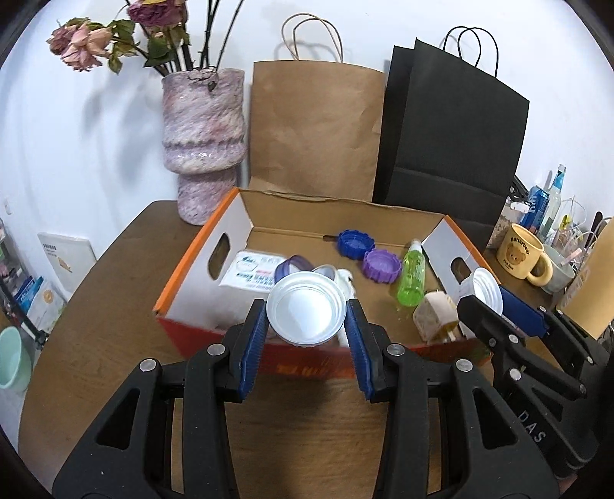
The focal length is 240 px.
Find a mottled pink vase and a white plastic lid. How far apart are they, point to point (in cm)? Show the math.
Mottled pink vase: pixel (203, 120), depth ~ 25.0 cm
White plastic lid: pixel (306, 305), depth ~ 10.9 cm
Gap in the image plane ~ 22.6 cm
Depth gap = 25.0 - 10.9 = 14.1 cm
Total distance = sqrt(gap in the image plane**2 + depth gap**2) = sqrt(22.6**2 + 14.1**2) = 26.6 cm
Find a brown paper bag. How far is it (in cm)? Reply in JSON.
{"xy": [316, 113], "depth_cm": 30.5}
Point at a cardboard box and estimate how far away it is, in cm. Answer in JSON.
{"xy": [195, 311], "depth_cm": 17.8}
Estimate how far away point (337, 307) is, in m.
0.109
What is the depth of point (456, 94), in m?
0.236
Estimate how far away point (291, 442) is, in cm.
13.1
